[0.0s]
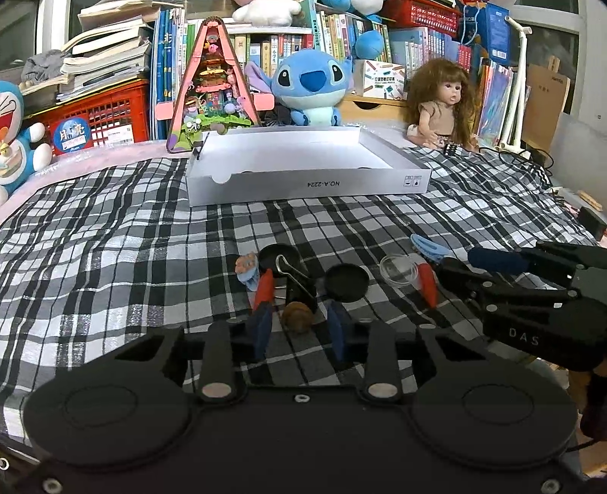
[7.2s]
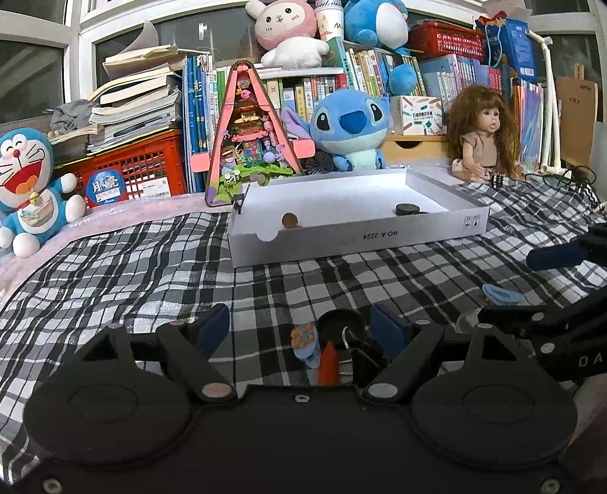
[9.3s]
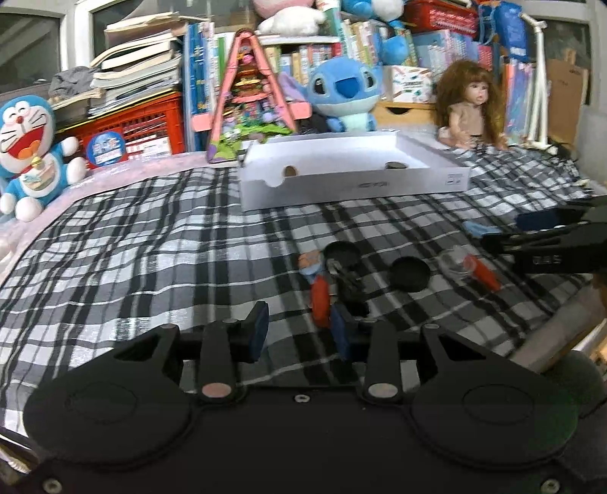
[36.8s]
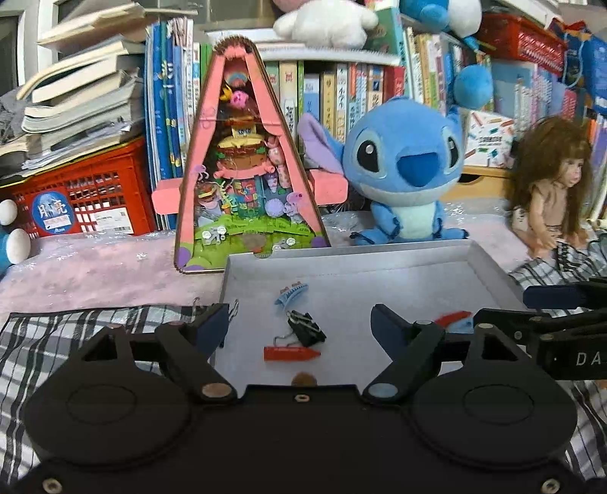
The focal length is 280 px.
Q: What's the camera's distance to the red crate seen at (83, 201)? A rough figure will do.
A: About 32 cm.
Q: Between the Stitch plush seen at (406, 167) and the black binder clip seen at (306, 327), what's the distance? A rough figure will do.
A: About 18 cm.
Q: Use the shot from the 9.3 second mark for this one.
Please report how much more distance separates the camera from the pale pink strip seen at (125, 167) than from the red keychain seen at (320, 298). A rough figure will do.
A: I'd say 29 cm.
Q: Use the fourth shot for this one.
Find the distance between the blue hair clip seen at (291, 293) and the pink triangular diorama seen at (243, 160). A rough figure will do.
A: Looks like 14 cm.
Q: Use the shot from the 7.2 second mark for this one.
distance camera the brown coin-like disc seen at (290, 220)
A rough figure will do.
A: Depth: 34 cm.
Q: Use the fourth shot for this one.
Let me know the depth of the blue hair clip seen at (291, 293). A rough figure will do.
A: Close to 27 cm.
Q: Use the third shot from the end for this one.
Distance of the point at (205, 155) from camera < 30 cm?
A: no
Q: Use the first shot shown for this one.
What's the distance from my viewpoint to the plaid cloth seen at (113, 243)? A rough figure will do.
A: The depth is 21 cm.
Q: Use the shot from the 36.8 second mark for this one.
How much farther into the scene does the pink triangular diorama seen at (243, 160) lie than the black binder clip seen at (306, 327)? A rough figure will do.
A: That's about 4 cm.
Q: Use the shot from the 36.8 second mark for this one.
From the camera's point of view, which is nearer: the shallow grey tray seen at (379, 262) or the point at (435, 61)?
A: The nearer one is the shallow grey tray seen at (379, 262).
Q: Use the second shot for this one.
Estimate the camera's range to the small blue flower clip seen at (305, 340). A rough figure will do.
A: Roughly 17 cm from the viewpoint.
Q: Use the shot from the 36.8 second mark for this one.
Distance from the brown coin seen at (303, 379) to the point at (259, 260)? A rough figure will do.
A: Estimated: 14 cm.
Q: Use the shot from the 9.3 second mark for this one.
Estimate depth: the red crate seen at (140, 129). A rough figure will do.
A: Roughly 49 cm.
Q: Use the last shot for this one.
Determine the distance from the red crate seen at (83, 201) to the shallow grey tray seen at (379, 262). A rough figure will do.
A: About 41 cm.
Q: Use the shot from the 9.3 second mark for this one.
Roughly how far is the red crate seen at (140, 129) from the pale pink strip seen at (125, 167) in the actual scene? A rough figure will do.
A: About 9 cm apart.
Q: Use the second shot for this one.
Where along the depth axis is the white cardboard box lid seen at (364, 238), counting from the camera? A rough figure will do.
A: Maybe 27 cm.
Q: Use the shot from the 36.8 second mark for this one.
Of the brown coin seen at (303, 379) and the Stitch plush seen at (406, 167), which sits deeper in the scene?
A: The Stitch plush, by depth.
